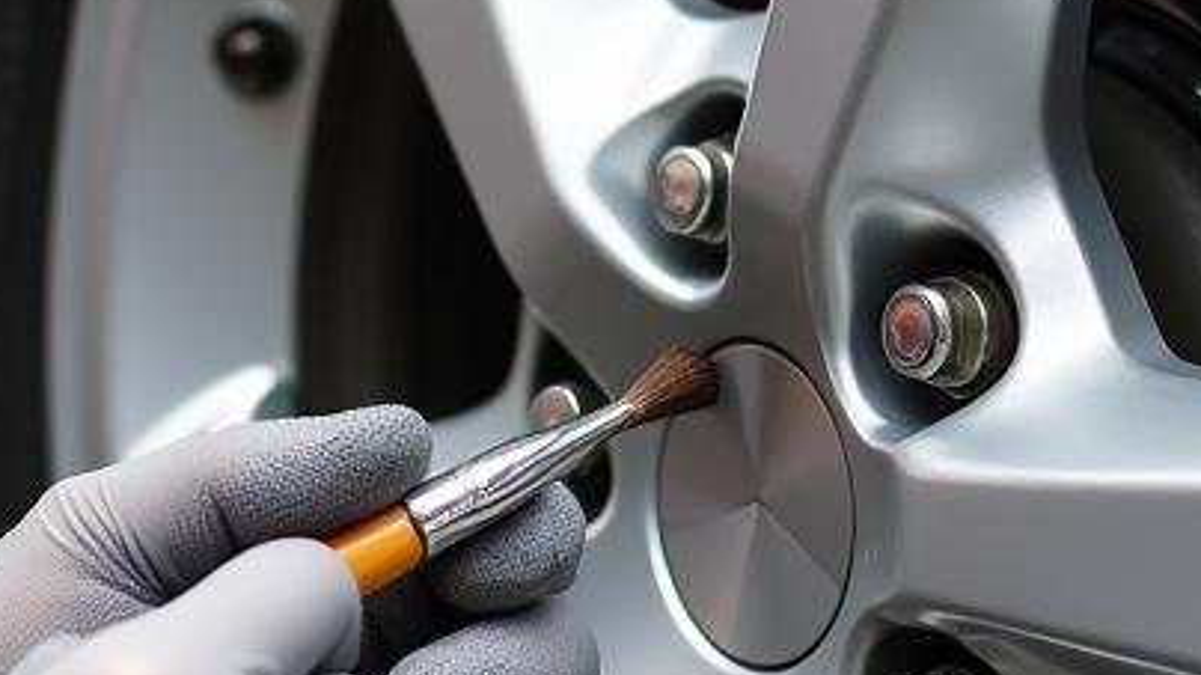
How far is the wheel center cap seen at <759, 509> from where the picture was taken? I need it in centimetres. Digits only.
91.8

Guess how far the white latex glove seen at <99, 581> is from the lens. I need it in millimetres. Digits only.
933

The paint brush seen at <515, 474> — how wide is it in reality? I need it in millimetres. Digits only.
12

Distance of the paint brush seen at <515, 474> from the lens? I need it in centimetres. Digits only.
89.6

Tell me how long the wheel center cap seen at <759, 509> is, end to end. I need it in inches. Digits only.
2.5

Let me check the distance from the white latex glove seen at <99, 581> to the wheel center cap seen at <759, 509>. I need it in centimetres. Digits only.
13.4

